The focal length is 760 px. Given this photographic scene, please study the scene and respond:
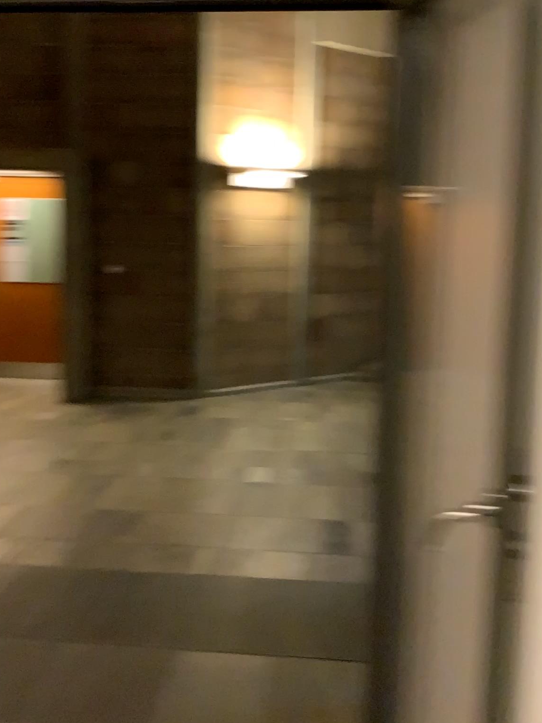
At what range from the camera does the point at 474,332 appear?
6.12 ft

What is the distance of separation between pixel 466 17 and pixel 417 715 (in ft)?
6.04

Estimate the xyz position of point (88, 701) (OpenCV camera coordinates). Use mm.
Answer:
(-590, 1091, 2484)

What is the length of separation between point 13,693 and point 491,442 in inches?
70.8

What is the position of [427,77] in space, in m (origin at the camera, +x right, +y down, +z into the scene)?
(0.38, -0.70, 1.83)

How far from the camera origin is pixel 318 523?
4038 mm

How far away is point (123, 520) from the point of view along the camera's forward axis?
13.4ft

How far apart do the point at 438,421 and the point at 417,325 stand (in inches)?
9.9

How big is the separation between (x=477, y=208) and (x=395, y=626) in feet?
3.97

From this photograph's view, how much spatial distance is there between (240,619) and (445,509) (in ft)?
4.49

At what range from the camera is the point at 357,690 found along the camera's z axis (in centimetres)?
258

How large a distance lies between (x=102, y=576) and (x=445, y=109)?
2.48m

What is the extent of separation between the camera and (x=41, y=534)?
12.7ft

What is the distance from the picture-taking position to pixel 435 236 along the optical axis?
1.92 m

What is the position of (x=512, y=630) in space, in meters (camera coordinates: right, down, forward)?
(0.46, 0.51, 1.49)

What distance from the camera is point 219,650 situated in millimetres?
2795

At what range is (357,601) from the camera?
125 inches

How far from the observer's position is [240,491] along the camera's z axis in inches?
178
